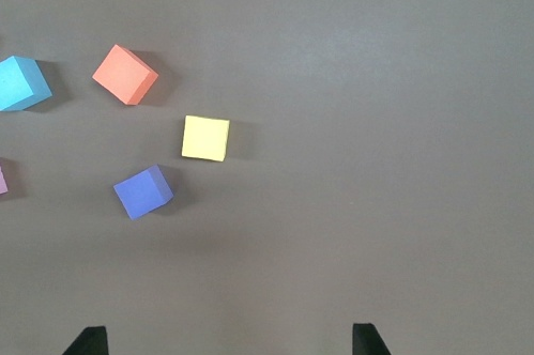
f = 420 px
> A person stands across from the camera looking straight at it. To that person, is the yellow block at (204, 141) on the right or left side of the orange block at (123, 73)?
Left
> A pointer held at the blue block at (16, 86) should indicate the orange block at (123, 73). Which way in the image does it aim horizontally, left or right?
Right
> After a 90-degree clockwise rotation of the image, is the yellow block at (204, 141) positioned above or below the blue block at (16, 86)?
Below
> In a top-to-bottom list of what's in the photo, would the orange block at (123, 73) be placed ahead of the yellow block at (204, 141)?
Yes
